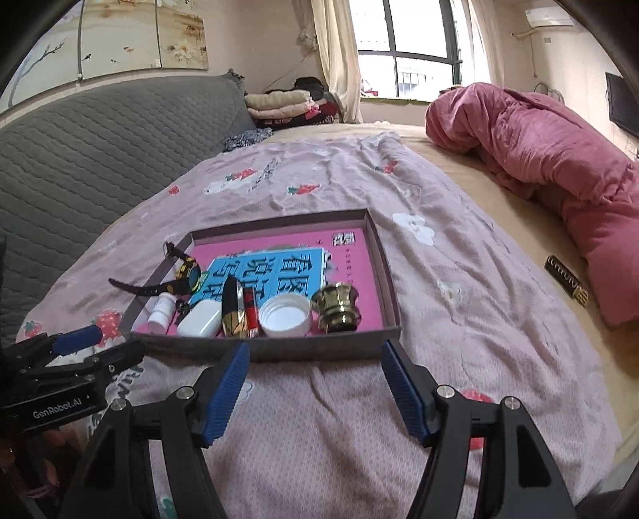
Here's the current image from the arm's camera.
In the real scene, the point at (272, 198) and the point at (254, 163) are separated by 370 mm, point to point.
The z-distance from the camera to the point at (508, 277) is 234 mm.
The segment joining the point at (471, 265) and the point at (308, 235) has a length of 234 mm.
The range from the camera to the point at (254, 163) is 747 mm.
The distance from the camera to the point at (192, 312) is 233 mm.
From where the picture was taken, the point at (471, 265) is about 267 mm away.
The distance between the lens and the point at (413, 331) is 203 mm.
Between the point at (308, 235) and the point at (272, 198), the one closer to the camera is the point at (308, 235).
